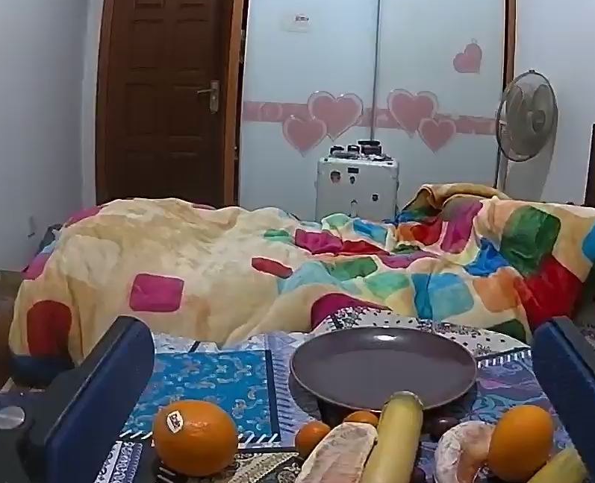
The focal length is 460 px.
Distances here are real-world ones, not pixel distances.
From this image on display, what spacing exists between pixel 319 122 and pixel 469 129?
0.826 m

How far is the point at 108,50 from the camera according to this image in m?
2.577

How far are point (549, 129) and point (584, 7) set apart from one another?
613 mm

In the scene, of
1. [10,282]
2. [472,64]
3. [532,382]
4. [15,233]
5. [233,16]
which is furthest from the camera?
[472,64]

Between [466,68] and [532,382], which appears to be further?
[466,68]

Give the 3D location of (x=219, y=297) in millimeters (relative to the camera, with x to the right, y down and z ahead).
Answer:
(-131, 95, 757)

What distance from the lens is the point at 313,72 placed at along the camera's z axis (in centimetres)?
219.5

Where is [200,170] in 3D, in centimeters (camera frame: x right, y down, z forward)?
(-61.4, -43.8, 282.2)

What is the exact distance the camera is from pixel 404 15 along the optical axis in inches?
84.10

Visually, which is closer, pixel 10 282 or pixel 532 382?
pixel 532 382

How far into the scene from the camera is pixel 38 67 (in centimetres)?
192.1

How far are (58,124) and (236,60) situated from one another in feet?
3.657

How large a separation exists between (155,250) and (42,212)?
1.709 meters

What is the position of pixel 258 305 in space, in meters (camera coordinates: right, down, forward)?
(-0.065, 0.106, 0.754)

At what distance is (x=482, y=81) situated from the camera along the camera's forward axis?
225.8cm

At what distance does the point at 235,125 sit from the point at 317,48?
571 millimetres

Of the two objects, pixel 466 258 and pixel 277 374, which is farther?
pixel 466 258

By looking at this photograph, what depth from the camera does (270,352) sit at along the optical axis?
539 mm

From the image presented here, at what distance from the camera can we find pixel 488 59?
7.308 feet

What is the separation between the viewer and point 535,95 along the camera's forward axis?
1.795 metres

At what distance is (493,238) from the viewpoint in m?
0.986

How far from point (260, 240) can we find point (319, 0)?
159.5cm

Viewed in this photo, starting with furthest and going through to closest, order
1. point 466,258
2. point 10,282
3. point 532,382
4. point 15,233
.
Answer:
point 15,233 > point 10,282 > point 466,258 > point 532,382
